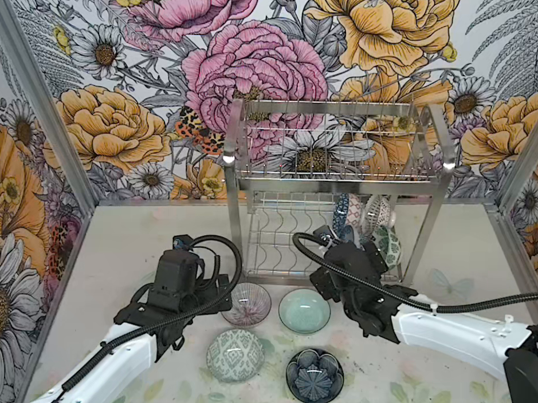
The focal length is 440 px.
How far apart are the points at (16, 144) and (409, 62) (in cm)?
86.7
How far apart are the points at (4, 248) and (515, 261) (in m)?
1.200
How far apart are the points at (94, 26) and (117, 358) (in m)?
0.712
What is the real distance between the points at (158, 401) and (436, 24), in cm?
96.0
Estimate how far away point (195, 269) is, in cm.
68.1
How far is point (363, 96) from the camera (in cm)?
102.3
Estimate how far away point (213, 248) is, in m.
0.723
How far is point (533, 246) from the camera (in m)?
1.159
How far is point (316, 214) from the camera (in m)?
1.152
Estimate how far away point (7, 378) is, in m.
0.891
